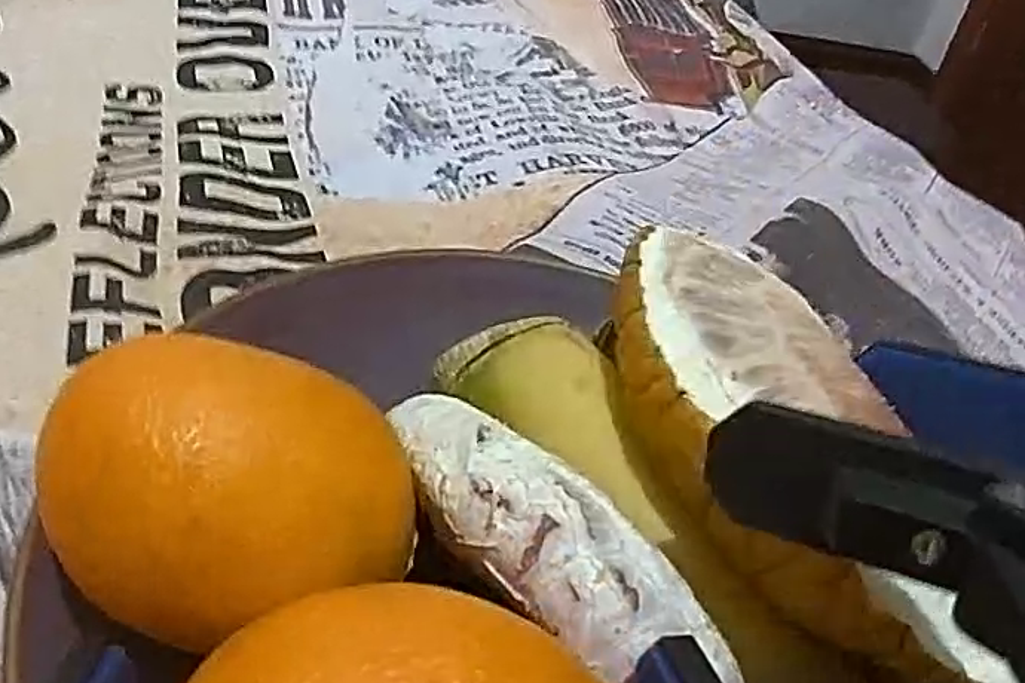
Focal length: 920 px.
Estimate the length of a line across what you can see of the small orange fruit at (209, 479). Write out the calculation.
Actual size: about 5.6 cm
Endpoints: (47, 540), (383, 415)
Size in the image = sqrt((383 - 47)^2 + (540 - 415)^2) = 358 px
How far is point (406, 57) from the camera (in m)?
0.386
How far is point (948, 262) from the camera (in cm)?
31.4
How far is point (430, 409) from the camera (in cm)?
16.4
